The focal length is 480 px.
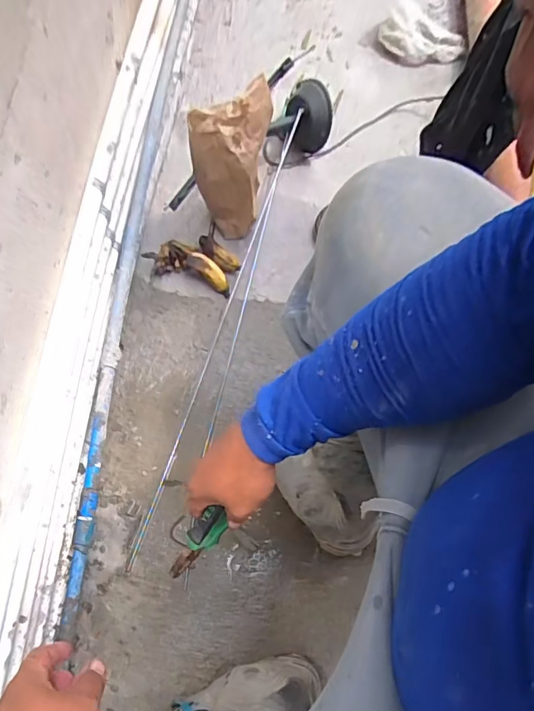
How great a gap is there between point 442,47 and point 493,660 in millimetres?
1356

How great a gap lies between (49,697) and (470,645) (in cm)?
27.1

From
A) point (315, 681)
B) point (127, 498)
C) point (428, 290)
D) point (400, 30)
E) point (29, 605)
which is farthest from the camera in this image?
point (400, 30)

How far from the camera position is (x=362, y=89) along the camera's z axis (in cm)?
124.0

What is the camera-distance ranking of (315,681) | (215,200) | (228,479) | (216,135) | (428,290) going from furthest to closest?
1. (215,200)
2. (216,135)
3. (315,681)
4. (228,479)
5. (428,290)

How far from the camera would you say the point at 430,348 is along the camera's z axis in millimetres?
360

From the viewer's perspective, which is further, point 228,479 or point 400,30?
point 400,30

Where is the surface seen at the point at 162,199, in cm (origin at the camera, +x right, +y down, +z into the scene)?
(-22.4, -28.7, 105.6)

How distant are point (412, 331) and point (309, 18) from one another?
117.7 cm

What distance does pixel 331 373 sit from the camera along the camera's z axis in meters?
0.402

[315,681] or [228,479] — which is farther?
[315,681]

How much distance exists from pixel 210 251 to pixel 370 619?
0.760m

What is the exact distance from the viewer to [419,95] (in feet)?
4.085

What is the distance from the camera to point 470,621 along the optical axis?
0.262 m

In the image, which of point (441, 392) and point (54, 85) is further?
point (54, 85)

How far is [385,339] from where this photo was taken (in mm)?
379

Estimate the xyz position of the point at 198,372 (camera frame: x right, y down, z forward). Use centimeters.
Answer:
(-13.1, 4.6, 88.0)

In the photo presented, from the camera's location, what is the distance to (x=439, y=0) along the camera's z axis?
4.597 ft

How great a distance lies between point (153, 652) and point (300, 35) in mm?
1313

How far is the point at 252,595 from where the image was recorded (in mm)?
700

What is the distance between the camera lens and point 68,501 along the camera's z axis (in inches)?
24.89

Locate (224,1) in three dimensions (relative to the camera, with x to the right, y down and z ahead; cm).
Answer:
(-11.5, -70.9, 125.1)

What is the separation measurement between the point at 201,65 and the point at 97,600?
111.8cm
